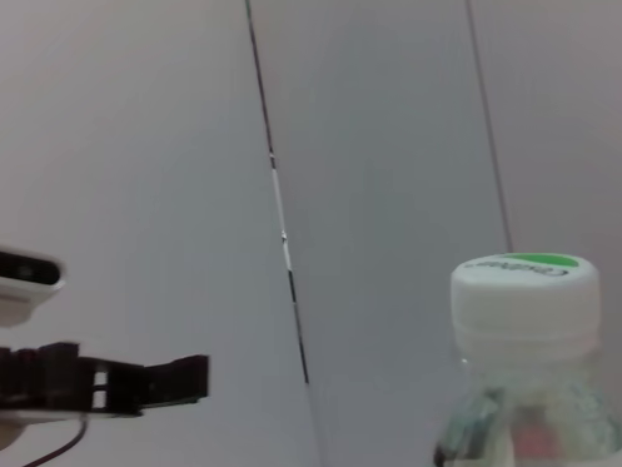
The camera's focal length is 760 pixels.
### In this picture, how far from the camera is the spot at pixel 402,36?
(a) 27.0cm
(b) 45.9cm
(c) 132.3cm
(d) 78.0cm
d

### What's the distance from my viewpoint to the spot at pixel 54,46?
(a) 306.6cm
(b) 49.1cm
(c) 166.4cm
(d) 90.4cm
d

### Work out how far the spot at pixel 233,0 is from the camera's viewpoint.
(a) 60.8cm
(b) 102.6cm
b

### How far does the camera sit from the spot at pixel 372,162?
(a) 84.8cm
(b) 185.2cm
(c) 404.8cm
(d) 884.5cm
a

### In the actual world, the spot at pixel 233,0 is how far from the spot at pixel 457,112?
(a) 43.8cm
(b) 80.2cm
a

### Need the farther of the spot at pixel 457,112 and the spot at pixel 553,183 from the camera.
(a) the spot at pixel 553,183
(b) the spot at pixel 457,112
b

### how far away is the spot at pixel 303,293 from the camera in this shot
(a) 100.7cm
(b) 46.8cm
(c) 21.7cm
a

